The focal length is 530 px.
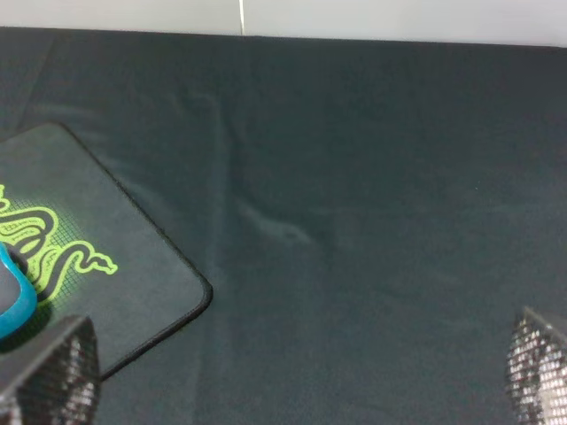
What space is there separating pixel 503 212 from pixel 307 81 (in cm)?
24.9

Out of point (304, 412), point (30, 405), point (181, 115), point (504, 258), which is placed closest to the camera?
point (30, 405)

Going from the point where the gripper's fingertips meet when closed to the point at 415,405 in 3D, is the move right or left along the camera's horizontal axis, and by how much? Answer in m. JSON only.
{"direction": "right", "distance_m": 0.083}

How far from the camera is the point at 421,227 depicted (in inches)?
17.55

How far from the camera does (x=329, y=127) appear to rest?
20.82 inches

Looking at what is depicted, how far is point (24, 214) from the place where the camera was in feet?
1.491

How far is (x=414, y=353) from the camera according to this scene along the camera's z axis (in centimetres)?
37.2

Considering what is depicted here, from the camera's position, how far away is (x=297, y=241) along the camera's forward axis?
43.7 cm

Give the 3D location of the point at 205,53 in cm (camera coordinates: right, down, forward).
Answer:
(-8.6, -18.5, 61.4)

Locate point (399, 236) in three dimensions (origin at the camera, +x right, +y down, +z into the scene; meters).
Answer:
(0.097, 0.018, 0.439)

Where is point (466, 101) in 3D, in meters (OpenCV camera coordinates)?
(0.191, -0.118, 0.555)

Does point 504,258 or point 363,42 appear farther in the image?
point 363,42

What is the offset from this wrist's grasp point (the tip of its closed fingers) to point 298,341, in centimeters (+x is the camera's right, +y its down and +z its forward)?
(0.7, 5.9, 25.8)

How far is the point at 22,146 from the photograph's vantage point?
51.0 centimetres

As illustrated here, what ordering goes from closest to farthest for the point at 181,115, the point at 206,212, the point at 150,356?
the point at 150,356
the point at 206,212
the point at 181,115

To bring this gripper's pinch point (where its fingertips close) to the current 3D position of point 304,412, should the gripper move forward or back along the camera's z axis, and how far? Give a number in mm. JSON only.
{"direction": "forward", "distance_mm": 227}

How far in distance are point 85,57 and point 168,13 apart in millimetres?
107

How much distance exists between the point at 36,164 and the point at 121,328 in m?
0.201

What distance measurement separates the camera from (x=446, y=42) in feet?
2.051

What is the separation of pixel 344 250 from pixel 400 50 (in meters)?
0.299

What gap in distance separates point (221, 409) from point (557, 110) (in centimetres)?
43.9

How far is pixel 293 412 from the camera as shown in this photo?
34.6 centimetres

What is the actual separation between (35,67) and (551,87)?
1.832 feet

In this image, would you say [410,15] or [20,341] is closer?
[20,341]

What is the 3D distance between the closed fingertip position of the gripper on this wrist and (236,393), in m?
0.253

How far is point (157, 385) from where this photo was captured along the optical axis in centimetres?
35.9
